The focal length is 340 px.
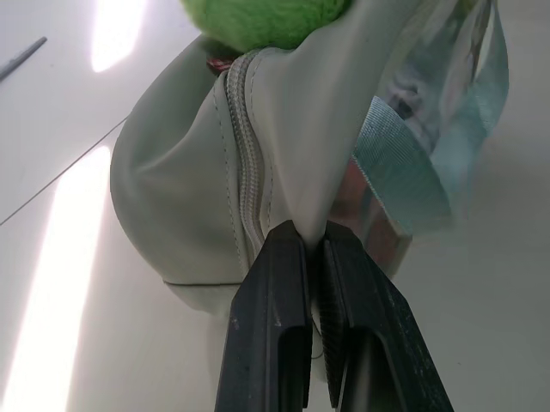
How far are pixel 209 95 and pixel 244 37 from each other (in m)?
0.02

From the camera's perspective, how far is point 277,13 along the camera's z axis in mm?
105

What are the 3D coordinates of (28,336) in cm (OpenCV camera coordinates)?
(-15.9, 8.4, 21.5)

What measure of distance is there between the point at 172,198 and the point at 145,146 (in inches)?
0.93

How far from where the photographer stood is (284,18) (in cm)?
10.4

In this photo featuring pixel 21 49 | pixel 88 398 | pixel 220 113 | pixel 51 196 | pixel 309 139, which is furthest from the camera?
pixel 21 49

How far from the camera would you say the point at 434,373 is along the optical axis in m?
0.06

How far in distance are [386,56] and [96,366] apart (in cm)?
22.3

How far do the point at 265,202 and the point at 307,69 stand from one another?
42 mm

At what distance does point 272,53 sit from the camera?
0.10 m

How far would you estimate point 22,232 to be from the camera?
260mm

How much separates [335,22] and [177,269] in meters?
0.10

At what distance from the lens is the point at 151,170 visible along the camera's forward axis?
118 mm

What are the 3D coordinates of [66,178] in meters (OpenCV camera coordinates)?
(-0.177, -0.024, 0.283)

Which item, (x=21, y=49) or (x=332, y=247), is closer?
(x=332, y=247)

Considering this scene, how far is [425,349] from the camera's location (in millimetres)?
61

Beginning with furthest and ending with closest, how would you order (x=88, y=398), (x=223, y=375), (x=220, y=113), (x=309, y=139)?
(x=88, y=398) → (x=220, y=113) → (x=309, y=139) → (x=223, y=375)

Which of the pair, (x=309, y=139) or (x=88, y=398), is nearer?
(x=309, y=139)

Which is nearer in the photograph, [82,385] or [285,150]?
[285,150]

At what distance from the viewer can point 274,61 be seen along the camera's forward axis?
100 millimetres

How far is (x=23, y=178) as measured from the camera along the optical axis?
293 millimetres

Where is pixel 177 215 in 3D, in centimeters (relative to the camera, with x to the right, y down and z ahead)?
(-3.6, 0.3, 12.3)
